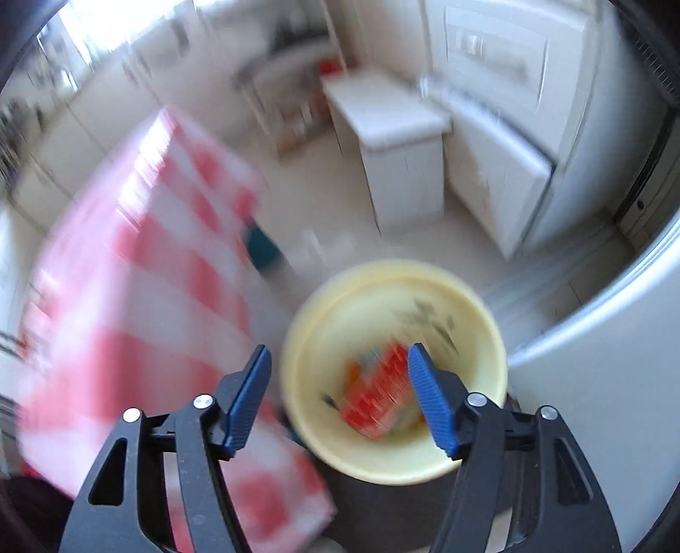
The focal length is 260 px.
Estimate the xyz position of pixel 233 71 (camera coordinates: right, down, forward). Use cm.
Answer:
(-33.4, -67.2, 56.8)

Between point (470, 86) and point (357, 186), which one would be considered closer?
point (470, 86)

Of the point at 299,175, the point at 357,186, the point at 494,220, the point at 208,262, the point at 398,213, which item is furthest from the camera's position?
the point at 299,175

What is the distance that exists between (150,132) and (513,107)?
529mm

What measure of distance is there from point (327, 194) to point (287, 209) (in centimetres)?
12.2

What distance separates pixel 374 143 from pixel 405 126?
6.5 cm

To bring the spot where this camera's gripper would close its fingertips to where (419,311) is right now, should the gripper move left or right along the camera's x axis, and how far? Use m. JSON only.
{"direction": "right", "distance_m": 0.087}

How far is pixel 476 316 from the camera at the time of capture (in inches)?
8.84

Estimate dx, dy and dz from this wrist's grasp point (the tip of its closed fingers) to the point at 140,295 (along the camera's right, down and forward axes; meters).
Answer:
(-0.136, -0.029, 0.010)

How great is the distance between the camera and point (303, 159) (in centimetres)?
80.4

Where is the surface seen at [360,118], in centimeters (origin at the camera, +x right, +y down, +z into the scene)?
(3.7, -29.9, 40.2)

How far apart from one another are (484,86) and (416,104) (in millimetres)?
143

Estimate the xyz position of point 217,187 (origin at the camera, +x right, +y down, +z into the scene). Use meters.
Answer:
(-0.186, -0.147, 0.348)

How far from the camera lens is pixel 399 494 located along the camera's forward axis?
0.319m

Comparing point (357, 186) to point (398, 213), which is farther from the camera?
point (357, 186)

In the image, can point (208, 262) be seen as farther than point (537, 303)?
No

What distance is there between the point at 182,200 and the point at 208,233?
5.3 centimetres

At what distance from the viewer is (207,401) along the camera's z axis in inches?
2.68

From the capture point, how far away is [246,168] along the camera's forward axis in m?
0.400

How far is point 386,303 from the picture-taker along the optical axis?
267 mm

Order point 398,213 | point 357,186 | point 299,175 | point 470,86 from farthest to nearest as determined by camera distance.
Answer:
point 299,175, point 357,186, point 398,213, point 470,86

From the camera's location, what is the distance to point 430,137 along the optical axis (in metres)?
0.376

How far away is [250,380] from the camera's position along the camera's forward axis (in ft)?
0.278

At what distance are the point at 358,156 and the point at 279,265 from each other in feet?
1.381

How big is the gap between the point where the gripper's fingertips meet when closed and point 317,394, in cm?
15.5

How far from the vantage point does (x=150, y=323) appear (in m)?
0.142

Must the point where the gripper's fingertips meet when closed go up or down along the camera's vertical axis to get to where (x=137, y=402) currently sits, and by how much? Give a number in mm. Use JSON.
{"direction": "down", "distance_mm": 31}
